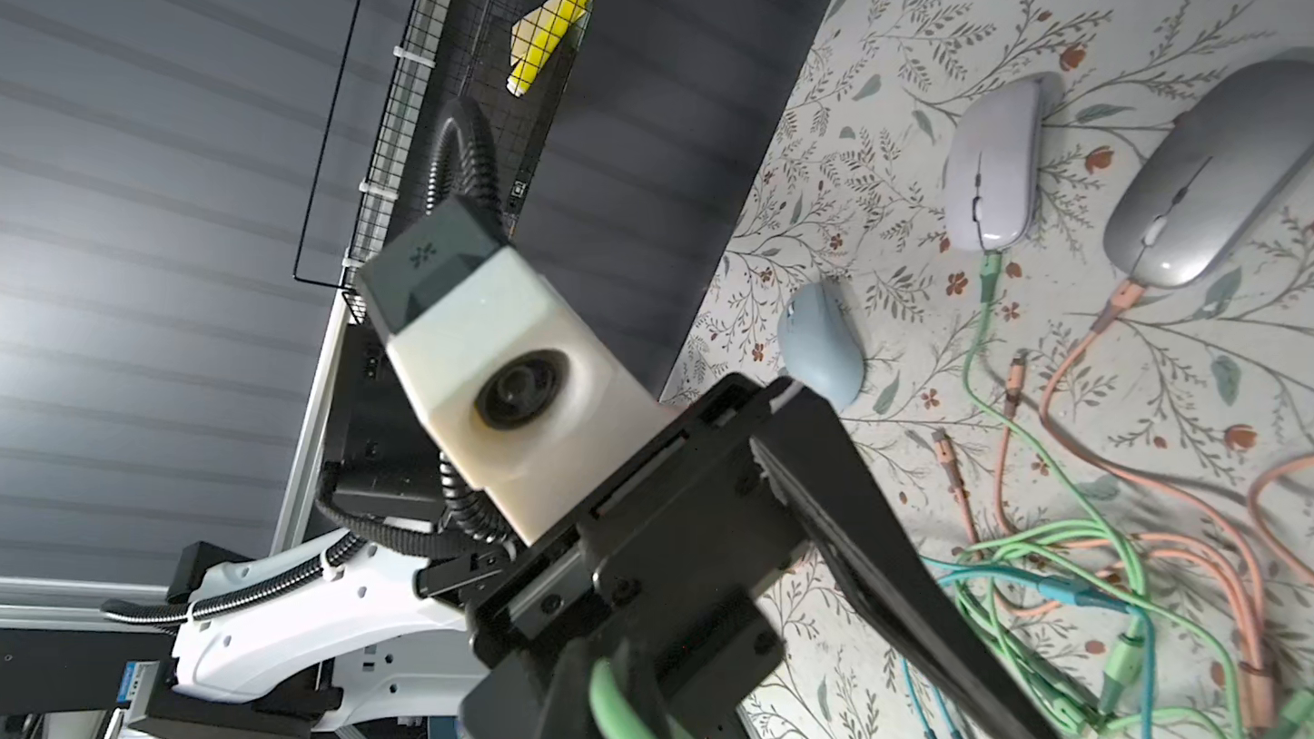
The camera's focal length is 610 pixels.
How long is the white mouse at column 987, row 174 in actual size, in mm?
107 mm
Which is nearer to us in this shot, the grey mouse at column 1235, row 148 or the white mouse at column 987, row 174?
the grey mouse
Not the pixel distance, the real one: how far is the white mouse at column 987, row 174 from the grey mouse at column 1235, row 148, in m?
0.124 m
